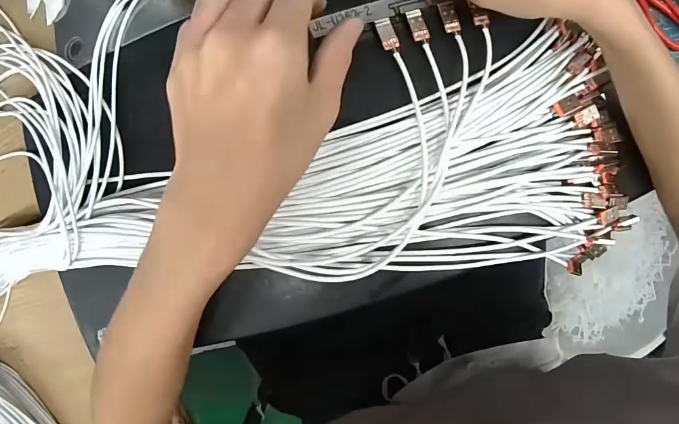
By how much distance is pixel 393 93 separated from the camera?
28.8 centimetres

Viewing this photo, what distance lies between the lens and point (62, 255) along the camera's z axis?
0.900 feet

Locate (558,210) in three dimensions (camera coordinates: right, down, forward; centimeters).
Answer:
(17.0, 0.2, 29.4)

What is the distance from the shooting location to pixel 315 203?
0.287 m

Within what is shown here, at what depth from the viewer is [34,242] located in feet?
0.928

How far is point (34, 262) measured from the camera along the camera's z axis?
0.936ft

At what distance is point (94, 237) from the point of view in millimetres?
279

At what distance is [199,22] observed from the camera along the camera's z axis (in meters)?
0.184

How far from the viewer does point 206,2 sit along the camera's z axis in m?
0.190

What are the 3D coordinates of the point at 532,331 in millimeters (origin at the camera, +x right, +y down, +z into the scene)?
(250, 162, 490)

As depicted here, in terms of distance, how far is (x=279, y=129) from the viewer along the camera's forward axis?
188 millimetres
